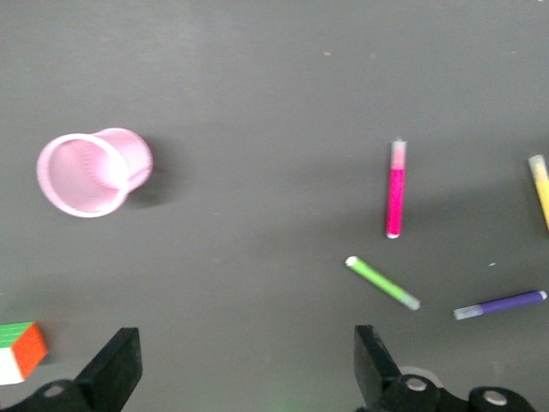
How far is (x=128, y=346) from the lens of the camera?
13.7cm

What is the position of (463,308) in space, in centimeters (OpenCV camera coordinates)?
(28.7, 15.6, 55.2)

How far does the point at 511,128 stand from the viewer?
1.557ft

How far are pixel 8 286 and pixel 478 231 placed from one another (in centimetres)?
68.3

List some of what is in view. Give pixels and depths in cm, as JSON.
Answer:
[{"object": "colour cube", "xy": [6, 351], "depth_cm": 49.2}, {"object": "pink cup", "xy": [94, 172], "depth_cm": 47.4}, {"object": "pink marker", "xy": [397, 191], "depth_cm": 48.7}]

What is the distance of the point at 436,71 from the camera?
452mm

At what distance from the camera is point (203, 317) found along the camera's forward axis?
54.9cm

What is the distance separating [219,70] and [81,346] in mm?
464

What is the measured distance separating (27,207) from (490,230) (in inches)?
25.33

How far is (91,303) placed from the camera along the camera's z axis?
539mm

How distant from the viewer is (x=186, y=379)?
0.584 meters

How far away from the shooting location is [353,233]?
0.514 metres

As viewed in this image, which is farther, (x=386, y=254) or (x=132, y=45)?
(x=386, y=254)

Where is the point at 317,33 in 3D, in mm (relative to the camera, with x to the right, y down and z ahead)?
(51, -204, 436)

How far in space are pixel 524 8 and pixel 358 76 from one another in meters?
0.205

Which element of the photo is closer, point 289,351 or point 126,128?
point 126,128

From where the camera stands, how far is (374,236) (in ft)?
1.693
